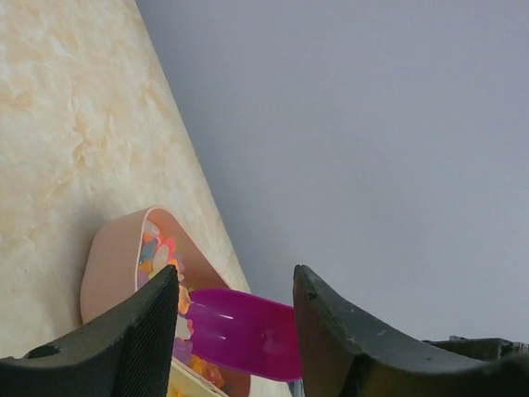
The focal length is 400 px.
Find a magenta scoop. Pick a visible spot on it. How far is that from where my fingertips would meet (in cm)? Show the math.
Where the fingertips would meet: pixel (236, 275), depth ≈ 14.9 cm
Magenta scoop: pixel (245, 338), depth ≈ 29.5 cm
Ahead = object depth - fingertip depth = 29.5 - 14.9 = 14.6 cm
Right of the fingertips ≈ 0.6 cm
Down from the fingertips ≈ 6.5 cm
Straight-line distance = √(ahead² + right² + down²) = √(14.6² + 0.6² + 6.5²) = 16.0 cm
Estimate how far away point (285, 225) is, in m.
0.61
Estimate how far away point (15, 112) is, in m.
0.22
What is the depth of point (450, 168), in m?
0.54
